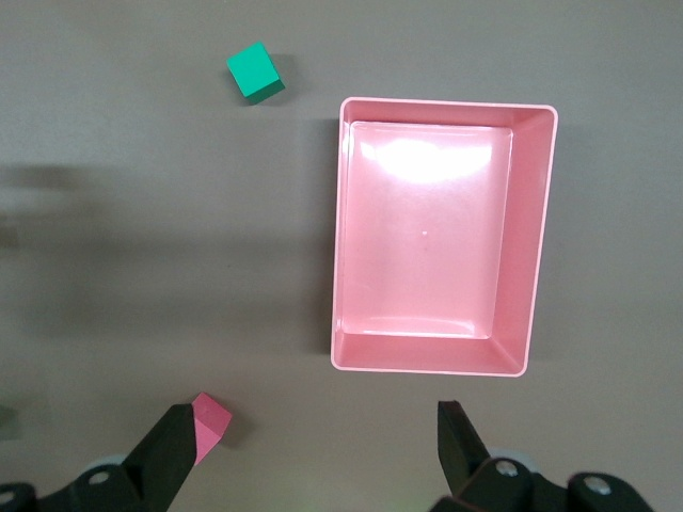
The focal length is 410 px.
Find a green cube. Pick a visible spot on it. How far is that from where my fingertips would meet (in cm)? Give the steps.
Where the fingertips would meet: at (316, 408), depth ≈ 16.4 cm
Green cube: at (252, 68), depth ≈ 49.3 cm
Ahead = object depth - fingertip depth = 49.3 - 16.4 = 32.9 cm
Right of the fingertips ≈ -9.9 cm
Down from the fingertips ≈ -28.7 cm
Straight-line distance = √(ahead² + right² + down²) = √(32.9² + (-9.9)² + (-28.7)²) = 44.8 cm
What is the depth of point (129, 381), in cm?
62.6
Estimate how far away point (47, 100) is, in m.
0.55
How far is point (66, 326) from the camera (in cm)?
61.1
